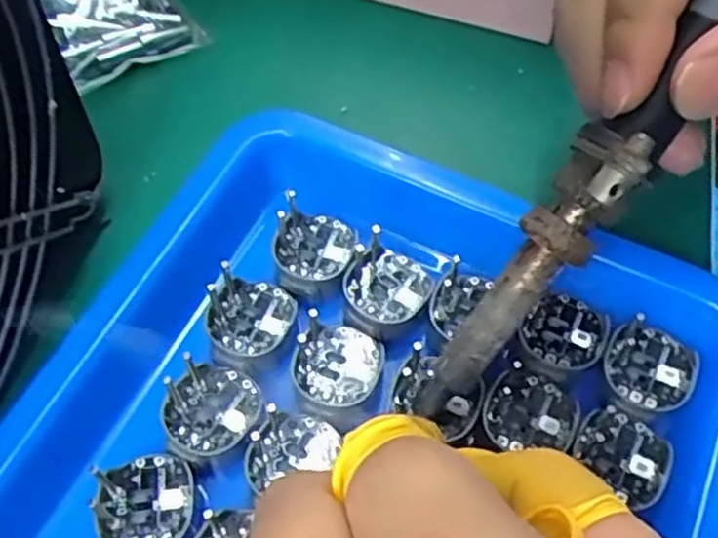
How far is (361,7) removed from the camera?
0.31 metres

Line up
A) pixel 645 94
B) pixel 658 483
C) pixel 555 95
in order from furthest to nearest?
pixel 555 95, pixel 658 483, pixel 645 94

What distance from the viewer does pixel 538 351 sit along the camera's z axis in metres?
0.22

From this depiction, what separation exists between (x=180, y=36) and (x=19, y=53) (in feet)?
0.38

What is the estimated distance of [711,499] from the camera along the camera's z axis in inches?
7.72

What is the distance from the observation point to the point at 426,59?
0.30 metres

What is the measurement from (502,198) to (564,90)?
0.249 ft

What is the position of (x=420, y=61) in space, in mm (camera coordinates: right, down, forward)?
(24, -81, 298)

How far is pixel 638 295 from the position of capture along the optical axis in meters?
0.23

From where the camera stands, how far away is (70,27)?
0.951 ft

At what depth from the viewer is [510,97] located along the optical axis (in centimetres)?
28.9

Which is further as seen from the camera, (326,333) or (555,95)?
(555,95)

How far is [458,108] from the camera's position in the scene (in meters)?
0.29

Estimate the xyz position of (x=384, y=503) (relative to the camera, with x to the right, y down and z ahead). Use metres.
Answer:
(0.004, 0.038, 0.125)

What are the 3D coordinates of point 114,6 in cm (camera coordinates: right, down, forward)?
(-9.6, -10.3, 29.8)

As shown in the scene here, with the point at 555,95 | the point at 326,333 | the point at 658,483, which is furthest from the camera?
the point at 555,95

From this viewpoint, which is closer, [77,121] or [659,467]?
[659,467]

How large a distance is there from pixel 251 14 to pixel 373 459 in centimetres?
22.5

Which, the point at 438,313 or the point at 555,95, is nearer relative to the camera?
the point at 438,313

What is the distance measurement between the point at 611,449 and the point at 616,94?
0.316 feet

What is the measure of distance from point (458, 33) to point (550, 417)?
0.16m

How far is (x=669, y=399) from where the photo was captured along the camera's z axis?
8.53 inches

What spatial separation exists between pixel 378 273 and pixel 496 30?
0.408 feet
